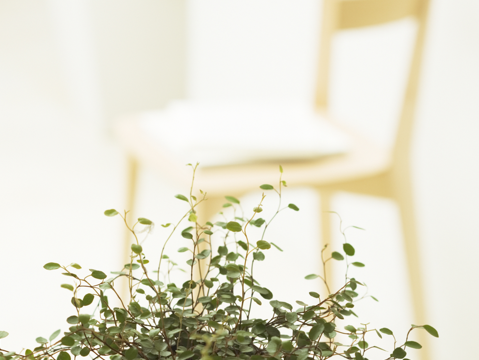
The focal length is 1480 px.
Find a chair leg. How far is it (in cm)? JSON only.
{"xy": [415, 278], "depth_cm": 227.9}
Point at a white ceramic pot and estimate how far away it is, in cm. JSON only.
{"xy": [118, 41], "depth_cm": 356.8}
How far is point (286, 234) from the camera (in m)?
3.019
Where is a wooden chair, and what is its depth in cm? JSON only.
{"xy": [364, 151], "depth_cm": 226.0}
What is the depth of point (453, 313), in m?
2.407
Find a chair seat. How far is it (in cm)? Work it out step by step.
Position in the image: (248, 146)
Edge pixels: (118, 138), (390, 156)
Apparent span = √((390 − 118)² + (156 − 138)²) = 273 px
Real span ≈ 40.9 cm
Distance = focal length × real span ÷ apparent span = 1480 × 40.9 ÷ 273 = 221.7 cm
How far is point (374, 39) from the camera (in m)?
2.525
